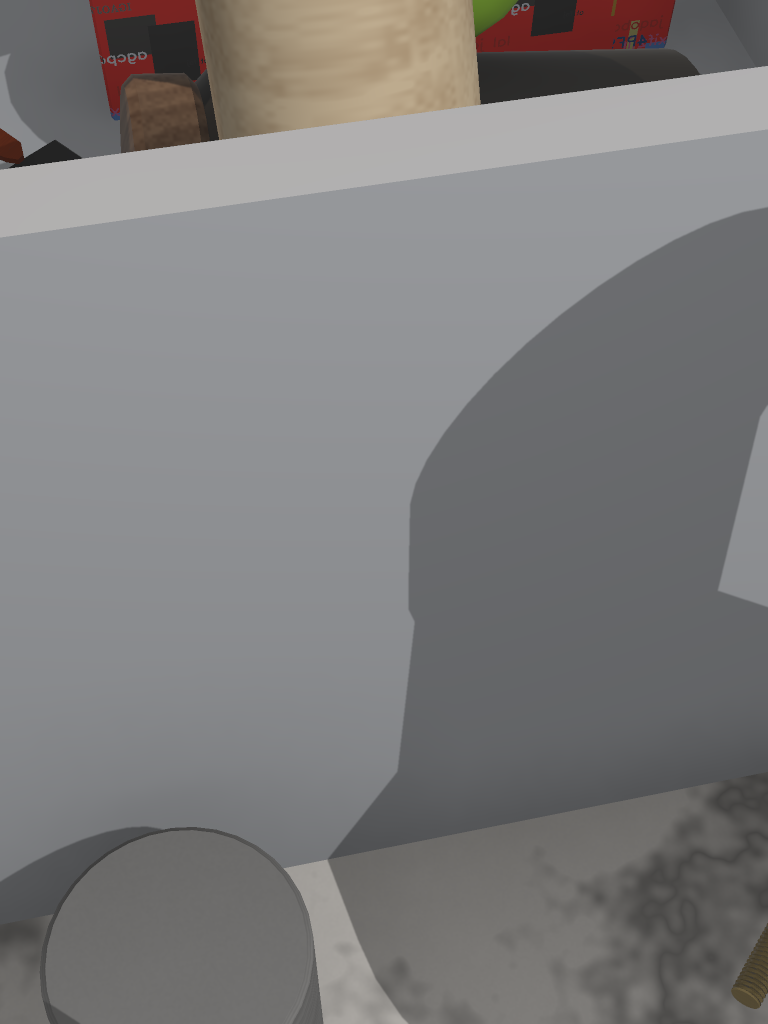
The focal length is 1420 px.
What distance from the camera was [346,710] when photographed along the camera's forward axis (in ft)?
0.785

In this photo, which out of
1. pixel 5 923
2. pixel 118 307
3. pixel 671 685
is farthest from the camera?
pixel 5 923

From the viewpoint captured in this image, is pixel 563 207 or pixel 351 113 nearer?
pixel 563 207

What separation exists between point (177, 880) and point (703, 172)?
0.465 ft

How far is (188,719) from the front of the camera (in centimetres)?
23.1

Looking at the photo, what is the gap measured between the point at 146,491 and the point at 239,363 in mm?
25

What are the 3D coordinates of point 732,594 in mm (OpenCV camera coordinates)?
(58, 14, 236)

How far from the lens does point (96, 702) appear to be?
221mm

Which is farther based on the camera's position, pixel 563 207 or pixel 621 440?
pixel 621 440

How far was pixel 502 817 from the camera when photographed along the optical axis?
0.287 meters

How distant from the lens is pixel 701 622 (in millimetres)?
241

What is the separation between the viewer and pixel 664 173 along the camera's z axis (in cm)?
15.9

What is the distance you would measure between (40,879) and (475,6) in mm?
190

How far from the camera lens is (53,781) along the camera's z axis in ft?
0.780

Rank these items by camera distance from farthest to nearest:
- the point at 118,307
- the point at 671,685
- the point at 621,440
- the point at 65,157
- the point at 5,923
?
the point at 65,157
the point at 5,923
the point at 671,685
the point at 621,440
the point at 118,307

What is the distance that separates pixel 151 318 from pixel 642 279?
0.059 meters

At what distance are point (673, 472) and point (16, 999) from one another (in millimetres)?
161

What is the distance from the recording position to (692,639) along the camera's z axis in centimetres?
24.5

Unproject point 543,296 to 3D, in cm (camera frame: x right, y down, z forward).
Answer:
(1.9, -2.6, 17.0)

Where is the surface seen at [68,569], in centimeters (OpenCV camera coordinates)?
(-4.3, 0.8, 19.3)

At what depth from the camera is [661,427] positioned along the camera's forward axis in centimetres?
19.6

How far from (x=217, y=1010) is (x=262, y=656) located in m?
0.055
